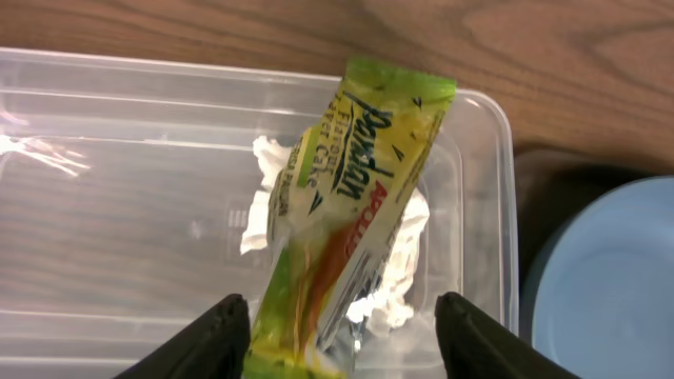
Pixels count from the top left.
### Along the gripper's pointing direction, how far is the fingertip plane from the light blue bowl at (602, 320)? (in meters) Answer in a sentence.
For the fingertips to be even with the light blue bowl at (602, 320), the arm must advance 0.108 m.

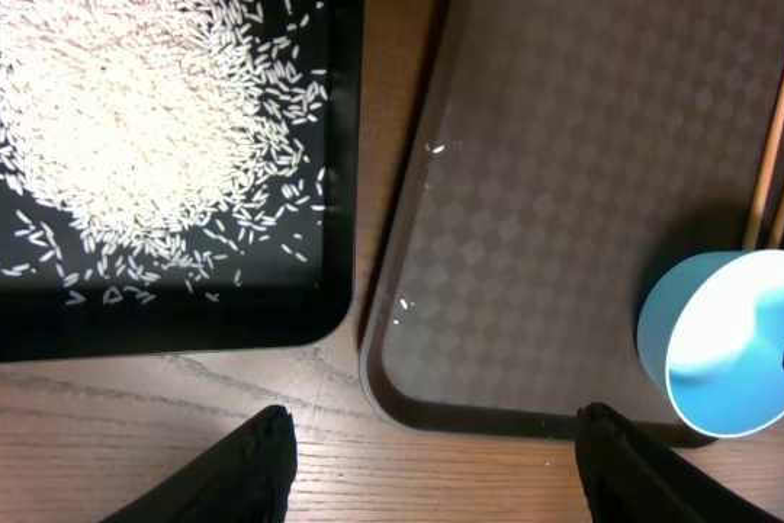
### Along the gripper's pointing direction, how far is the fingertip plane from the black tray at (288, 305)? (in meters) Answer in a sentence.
For the fingertips to be even with the black tray at (288, 305), the arm must advance 0.134 m.

